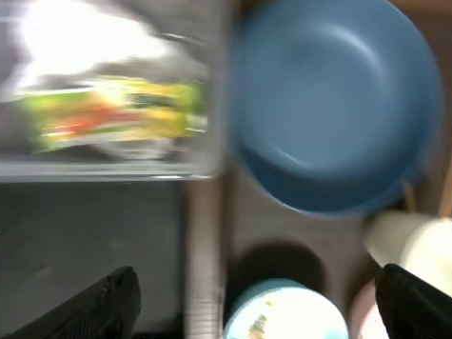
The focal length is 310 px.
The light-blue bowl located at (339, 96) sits 26.5cm from the gripper's fingertips.
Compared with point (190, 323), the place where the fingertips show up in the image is higher.
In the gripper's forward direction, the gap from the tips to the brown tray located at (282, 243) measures 19.0cm.
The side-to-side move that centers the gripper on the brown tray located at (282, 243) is 2.9cm to the right.
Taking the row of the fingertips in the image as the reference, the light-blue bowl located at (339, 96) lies above it.
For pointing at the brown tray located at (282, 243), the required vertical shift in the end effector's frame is down.
